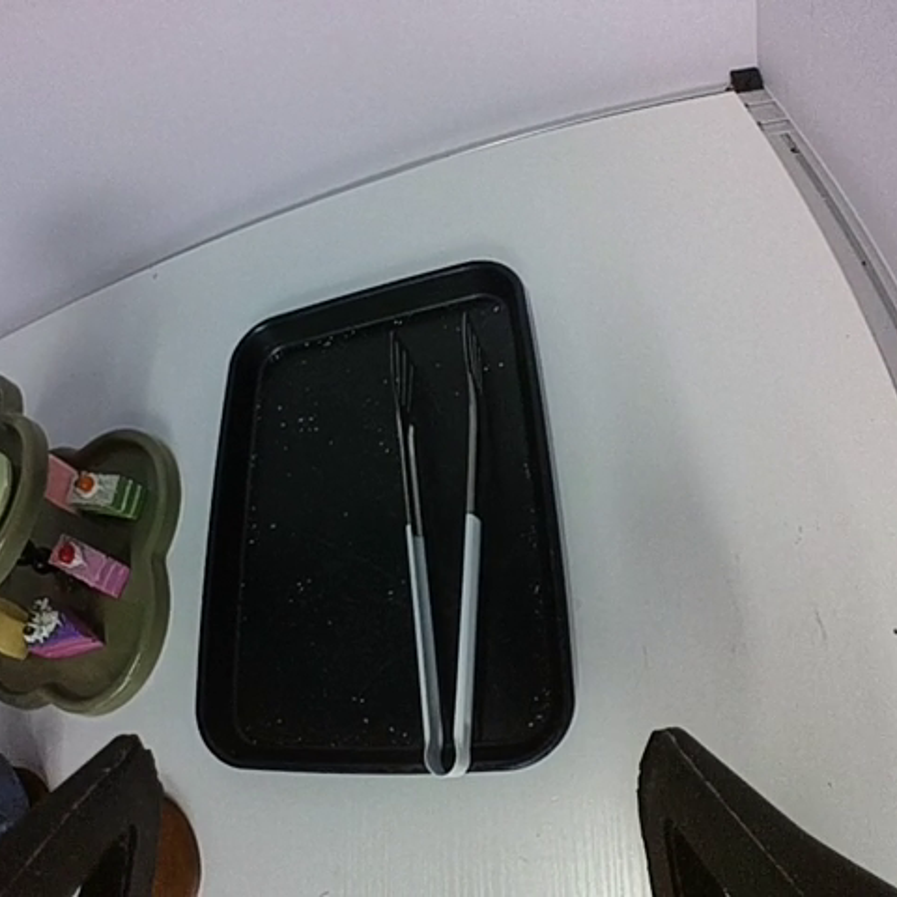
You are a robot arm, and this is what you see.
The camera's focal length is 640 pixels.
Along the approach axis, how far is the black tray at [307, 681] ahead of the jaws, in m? 0.226 metres
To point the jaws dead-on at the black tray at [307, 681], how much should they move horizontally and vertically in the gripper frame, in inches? Left 2.3 inches, down 8.6 inches
